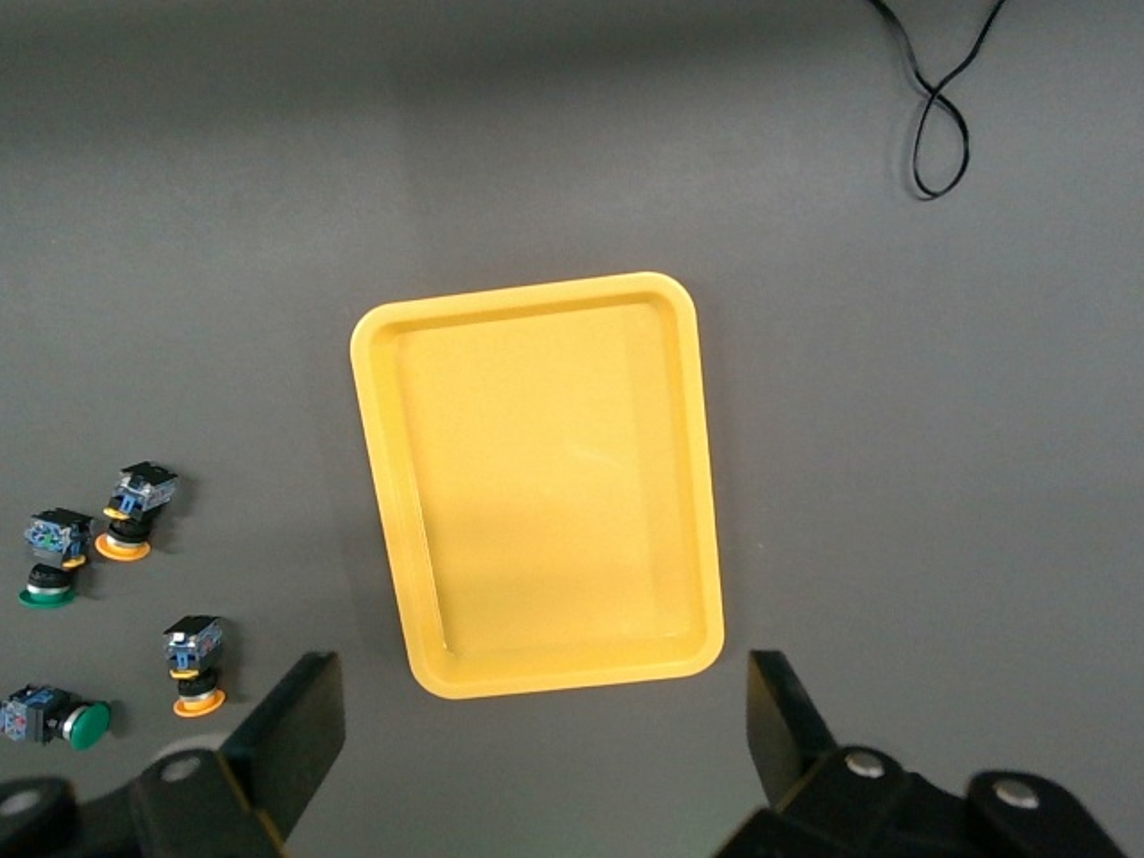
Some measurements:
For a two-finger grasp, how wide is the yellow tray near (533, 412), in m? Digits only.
0.26
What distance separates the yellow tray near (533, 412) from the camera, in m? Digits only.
0.56
